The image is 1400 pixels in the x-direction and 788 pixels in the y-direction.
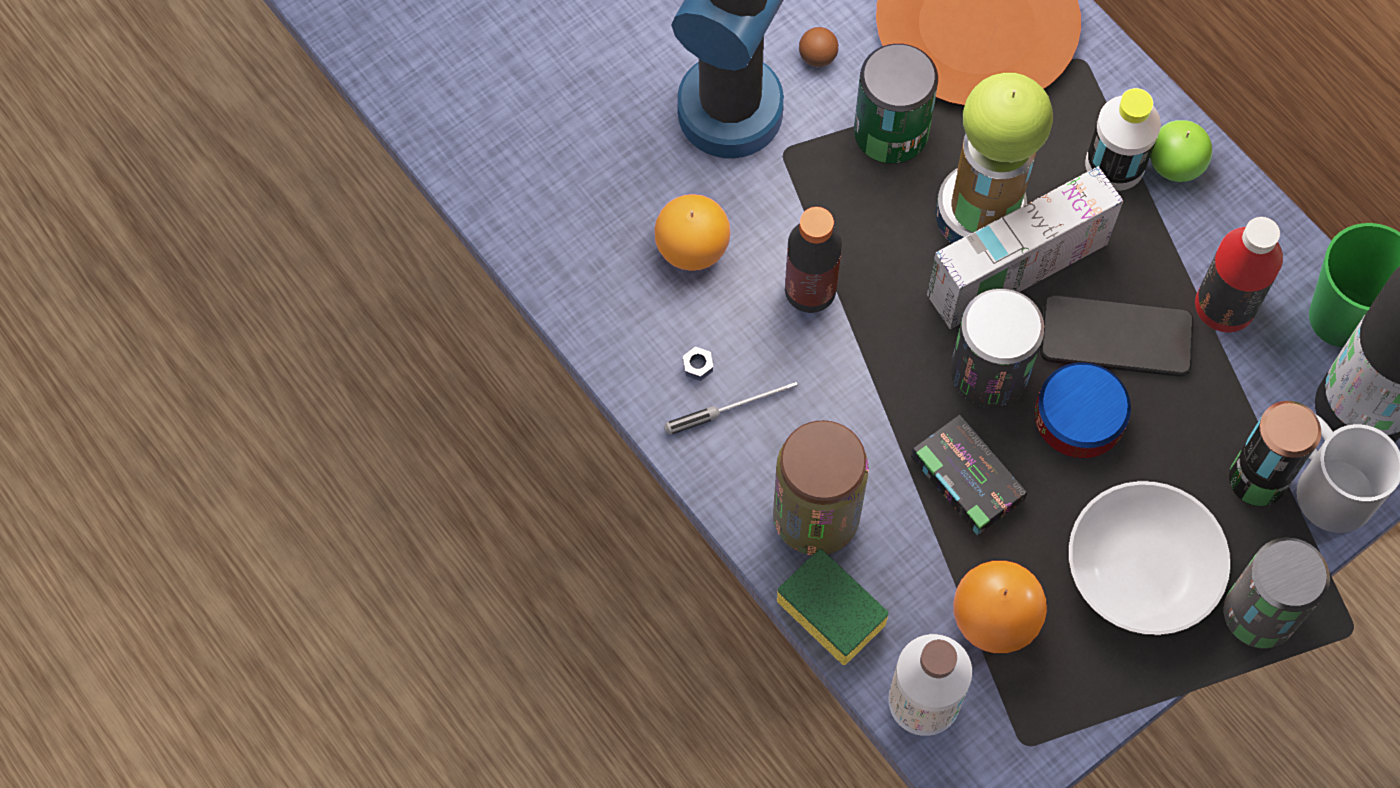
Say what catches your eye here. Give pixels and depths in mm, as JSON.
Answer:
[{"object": "cup", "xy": [1355, 276], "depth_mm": 2071}, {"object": "bottle", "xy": [1124, 138], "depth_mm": 2058}]

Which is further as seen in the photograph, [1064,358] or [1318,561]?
[1064,358]

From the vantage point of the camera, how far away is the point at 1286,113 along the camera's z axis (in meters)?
2.561

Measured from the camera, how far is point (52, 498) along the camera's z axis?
2.720 m

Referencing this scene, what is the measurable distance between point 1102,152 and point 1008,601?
466mm

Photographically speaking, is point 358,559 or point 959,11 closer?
point 959,11

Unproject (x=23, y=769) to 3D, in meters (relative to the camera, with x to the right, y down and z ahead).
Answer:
(-0.799, 0.443, 2.591)

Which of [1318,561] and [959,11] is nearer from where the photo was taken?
[1318,561]

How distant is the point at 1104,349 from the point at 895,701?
0.409 m

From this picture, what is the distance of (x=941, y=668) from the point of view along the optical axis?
1.810 metres

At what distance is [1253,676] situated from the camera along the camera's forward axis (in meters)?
2.623

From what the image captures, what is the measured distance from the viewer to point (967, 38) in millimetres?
2202

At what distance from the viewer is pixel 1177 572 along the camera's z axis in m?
1.986

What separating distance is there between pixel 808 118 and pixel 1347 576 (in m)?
0.977

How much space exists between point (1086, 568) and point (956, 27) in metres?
0.580

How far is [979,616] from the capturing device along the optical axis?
190.7cm

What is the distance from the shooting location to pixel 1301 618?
188.0 centimetres

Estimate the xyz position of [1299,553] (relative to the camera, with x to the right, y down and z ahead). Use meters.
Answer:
(0.511, 0.136, 1.869)
